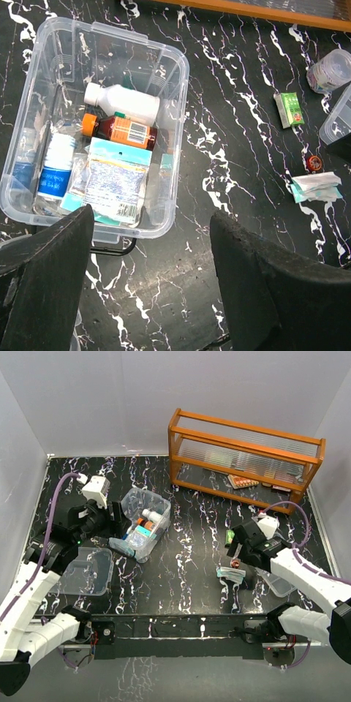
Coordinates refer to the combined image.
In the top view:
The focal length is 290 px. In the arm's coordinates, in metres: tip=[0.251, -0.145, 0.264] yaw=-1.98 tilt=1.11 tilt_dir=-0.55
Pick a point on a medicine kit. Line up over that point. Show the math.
Medicine kit: at (175, 67)
Going straight down, the gripper lands at: (114, 225)
Offset right in the image ≈ 0.063 m
Offset up in the image ≈ 0.184 m
Image right, in the arm's axes = (cos(yaw), sin(yaw)) = (cos(-1.98), sin(-1.98)) = (-0.398, -0.917)
Image up, in the arm's axes = (-sin(yaw), cos(yaw)) = (0.917, -0.398)
Move = offset right * image right + offset up * image up = 0.063 * (-0.398, -0.917) + 0.184 * (0.917, -0.398) = (0.144, -0.131) m
New position = tip + move = (0.251, -0.145) + (0.144, -0.131) = (0.395, -0.276) m
Length of the move = sqrt(0.144^2 + (-0.131)^2) = 0.195 m
Lined up before the move (within 0.02 m)? 0.195 >= 0.02, so no
